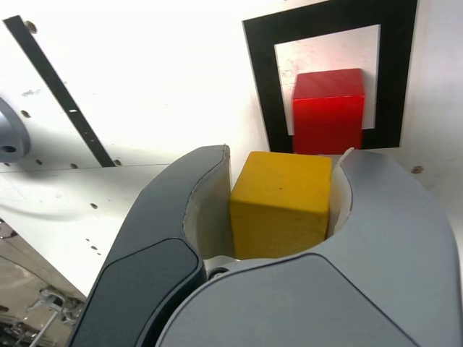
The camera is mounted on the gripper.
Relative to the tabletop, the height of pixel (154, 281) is 6.6 in.
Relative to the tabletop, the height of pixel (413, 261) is 6.1 in.
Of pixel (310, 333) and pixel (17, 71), pixel (310, 333) is higher.
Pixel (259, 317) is 6.8 in above the tabletop.
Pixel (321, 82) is 0.7 in above the tabletop.
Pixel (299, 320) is 6.8 in above the tabletop.
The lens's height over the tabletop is 7.7 in.
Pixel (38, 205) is 0.0 in above the tabletop.
